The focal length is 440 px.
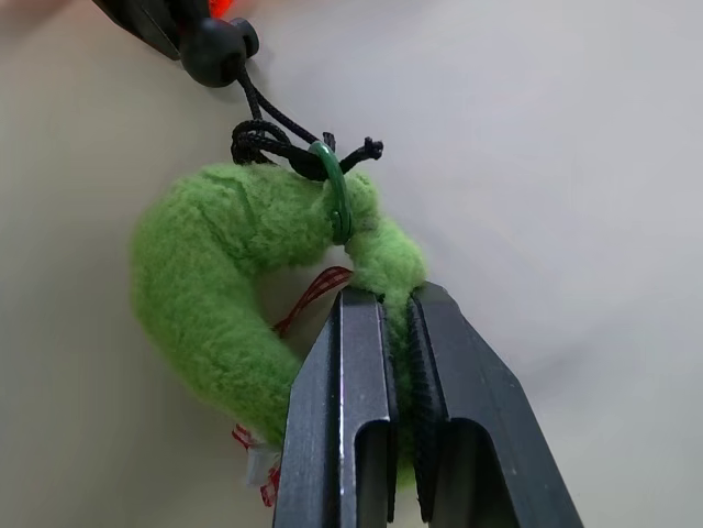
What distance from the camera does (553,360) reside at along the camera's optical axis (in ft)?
0.338

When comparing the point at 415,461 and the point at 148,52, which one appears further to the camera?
the point at 148,52

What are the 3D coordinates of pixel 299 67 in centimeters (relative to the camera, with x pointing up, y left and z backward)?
(5.9, 1.4, -13.0)

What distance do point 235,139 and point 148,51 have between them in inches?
2.15

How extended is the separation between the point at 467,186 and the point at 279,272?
5.5 centimetres

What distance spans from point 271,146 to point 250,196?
16 mm

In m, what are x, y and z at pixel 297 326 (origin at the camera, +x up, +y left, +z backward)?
(-0.015, 0.012, -0.108)

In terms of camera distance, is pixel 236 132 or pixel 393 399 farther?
pixel 236 132

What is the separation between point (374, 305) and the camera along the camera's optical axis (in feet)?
0.267

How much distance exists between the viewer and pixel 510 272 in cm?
11.0

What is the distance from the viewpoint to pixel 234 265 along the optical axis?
3.52 inches

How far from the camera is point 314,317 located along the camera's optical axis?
0.108 m

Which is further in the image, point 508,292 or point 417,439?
point 508,292

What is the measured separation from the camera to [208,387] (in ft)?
0.270

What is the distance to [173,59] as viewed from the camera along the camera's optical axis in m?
0.131

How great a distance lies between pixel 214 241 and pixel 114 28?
0.097 metres

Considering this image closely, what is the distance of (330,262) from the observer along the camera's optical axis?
110 millimetres

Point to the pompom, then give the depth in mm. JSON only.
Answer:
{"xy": [220, 287], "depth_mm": 87}
